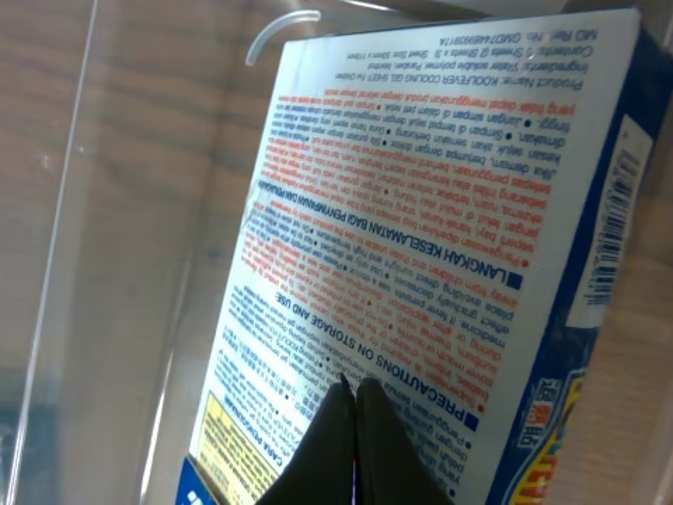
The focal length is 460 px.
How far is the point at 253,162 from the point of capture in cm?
16.8

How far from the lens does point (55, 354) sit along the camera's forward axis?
0.622 ft

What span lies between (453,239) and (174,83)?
13.6 cm

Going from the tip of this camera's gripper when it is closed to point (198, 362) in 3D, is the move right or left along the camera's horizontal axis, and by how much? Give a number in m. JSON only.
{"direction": "left", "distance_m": 0.057}

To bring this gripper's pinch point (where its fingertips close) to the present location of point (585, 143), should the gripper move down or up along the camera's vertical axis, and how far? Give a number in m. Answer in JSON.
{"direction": "up", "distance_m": 0.050}

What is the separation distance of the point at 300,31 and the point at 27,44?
0.349 ft

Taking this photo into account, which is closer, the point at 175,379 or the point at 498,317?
the point at 498,317

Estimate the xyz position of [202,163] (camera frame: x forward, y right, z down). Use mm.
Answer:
(170, -49, -33)

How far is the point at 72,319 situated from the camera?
18.6 cm

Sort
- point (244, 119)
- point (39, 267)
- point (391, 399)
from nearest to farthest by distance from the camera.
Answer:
point (391, 399) < point (244, 119) < point (39, 267)

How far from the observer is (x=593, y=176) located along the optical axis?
2.44 inches

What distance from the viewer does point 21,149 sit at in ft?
0.595

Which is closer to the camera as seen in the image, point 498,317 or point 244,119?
point 498,317

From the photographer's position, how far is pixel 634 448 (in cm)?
15.7

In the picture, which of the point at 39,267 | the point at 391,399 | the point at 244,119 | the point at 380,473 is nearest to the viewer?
the point at 380,473

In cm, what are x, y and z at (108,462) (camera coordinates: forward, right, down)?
(19.1, -9.4, 8.7)

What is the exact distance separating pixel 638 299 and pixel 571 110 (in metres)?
0.117

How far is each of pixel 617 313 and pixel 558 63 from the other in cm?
11.9

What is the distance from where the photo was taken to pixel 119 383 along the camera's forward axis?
0.186 m

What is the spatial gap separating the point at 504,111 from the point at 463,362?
0.134 feet

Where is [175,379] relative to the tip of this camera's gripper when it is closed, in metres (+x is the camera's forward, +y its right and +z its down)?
(0.087, -0.067, 0.016)

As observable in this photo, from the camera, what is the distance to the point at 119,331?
0.184 meters

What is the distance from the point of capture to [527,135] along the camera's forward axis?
0.225 ft

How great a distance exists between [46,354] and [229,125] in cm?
12.1

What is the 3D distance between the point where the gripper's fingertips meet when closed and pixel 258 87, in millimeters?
120

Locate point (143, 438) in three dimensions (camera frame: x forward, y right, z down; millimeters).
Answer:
(187, -78, 75)
